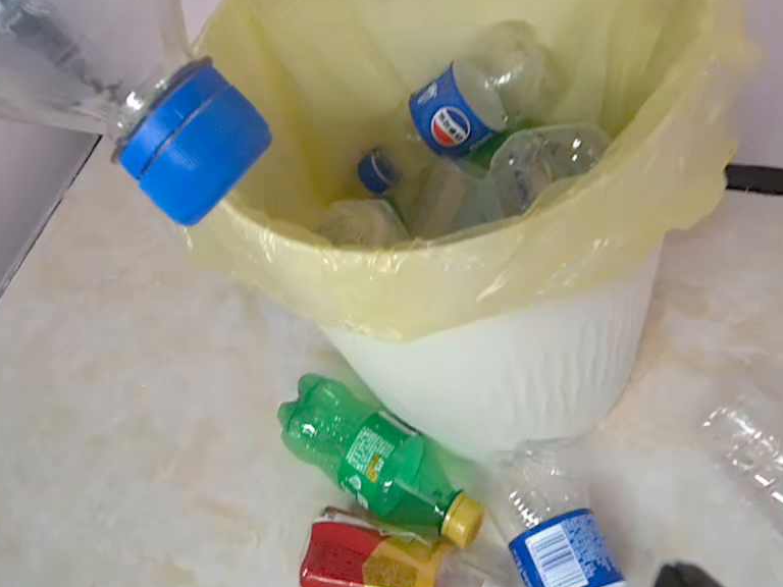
**Question:** Is a right pan the correct fix for the blue cap seen at (199, 142) being off-centre?
**Answer:** no

**Question:** Placing a thin print of this photo face down on a lightbox and looking down through the paper, which side would the blue cap seen at (199, 142) appear on: left or right?
**Answer:** right

